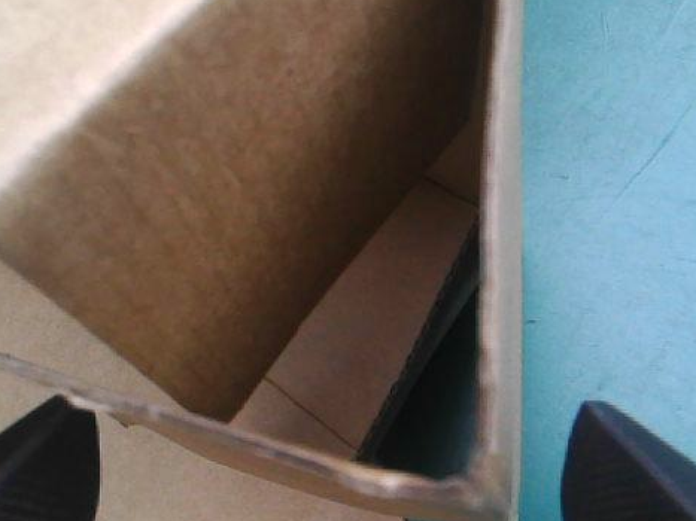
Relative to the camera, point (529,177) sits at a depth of 27.6 cm.
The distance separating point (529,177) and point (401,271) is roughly 5.9 cm.
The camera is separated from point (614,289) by 25.7 cm.
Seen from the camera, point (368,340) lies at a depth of 27.2 cm.
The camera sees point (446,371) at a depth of 26.2 cm.
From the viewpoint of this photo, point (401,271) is 27.7 cm away.
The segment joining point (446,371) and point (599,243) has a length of 7.0 cm.
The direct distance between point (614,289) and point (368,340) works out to 8.7 cm.
